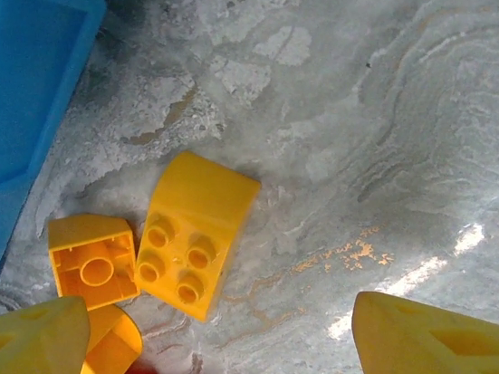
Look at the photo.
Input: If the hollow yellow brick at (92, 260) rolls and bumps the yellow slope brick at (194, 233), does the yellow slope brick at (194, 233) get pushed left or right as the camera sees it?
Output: right
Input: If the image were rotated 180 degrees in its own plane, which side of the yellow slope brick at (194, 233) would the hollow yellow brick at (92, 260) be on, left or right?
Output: right
